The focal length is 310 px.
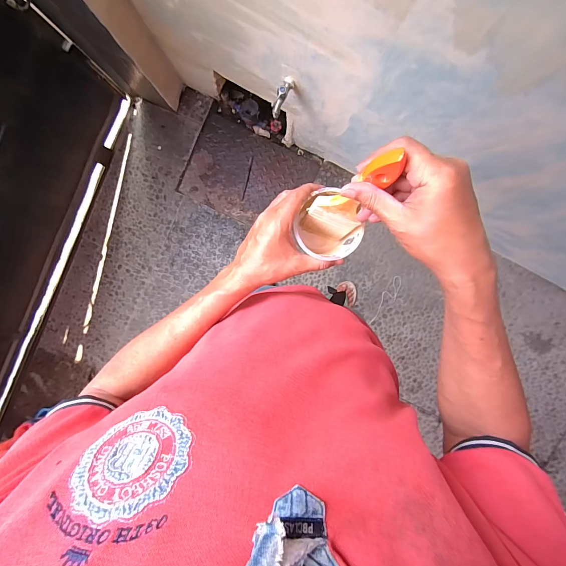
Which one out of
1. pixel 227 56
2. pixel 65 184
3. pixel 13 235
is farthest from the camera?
pixel 65 184

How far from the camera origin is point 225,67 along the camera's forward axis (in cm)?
105.0

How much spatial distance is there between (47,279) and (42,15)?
106.0 centimetres

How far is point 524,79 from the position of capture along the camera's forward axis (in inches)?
20.24

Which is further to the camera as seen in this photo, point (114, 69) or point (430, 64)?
point (114, 69)

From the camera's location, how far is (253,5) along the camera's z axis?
681mm

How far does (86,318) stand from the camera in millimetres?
1551

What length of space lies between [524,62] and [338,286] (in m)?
0.989

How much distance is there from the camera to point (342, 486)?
0.627 feet

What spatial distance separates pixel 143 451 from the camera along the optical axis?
0.639ft

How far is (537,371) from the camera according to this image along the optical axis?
4.472ft

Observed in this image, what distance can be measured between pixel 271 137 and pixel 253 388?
1.353 metres

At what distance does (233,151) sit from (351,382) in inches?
52.07

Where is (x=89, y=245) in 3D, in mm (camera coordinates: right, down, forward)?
(-934, -181, 1516)

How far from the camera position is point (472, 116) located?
2.160 ft

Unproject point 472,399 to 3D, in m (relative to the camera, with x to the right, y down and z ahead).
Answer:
(0.197, 0.121, 0.326)

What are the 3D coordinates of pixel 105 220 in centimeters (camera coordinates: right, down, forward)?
(-85.1, -30.2, 150.5)

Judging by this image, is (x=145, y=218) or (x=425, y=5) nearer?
(x=425, y=5)

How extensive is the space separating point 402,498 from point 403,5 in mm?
658

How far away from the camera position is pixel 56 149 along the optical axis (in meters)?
1.218

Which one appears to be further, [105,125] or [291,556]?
[105,125]

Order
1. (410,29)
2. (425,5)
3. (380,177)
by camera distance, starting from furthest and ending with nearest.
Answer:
(410,29), (425,5), (380,177)

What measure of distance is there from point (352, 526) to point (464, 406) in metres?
0.228
